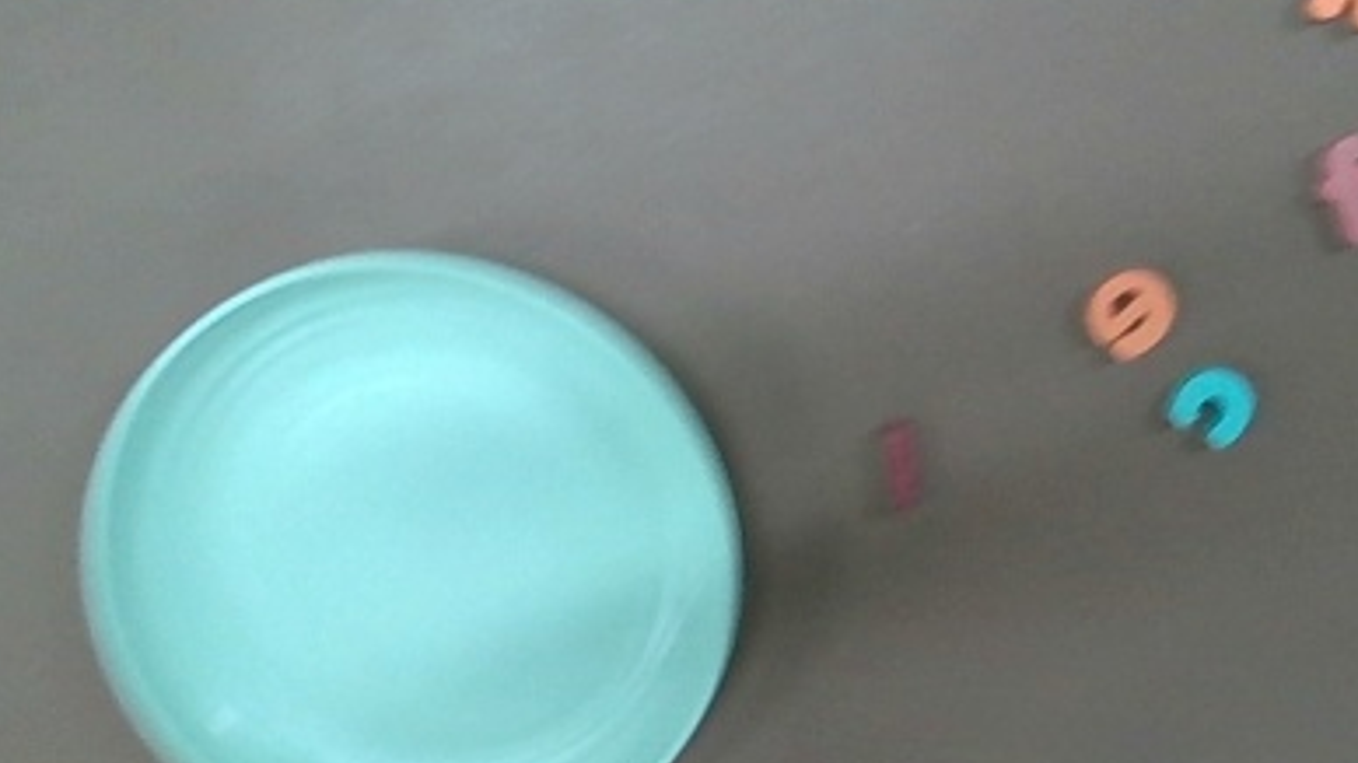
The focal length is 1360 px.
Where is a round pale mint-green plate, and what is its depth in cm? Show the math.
Pixel: (407, 554)
Edges: (82, 563), (740, 563)
Size in pixels = 740 - 82 = 658 px
True size ≈ 20.0 cm
Depth = focal length × true size / size in pixels = 1360 × 20.0 / 658 = 41.3 cm
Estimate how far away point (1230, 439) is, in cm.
42.7
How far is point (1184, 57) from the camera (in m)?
0.406
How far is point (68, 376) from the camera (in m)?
0.423
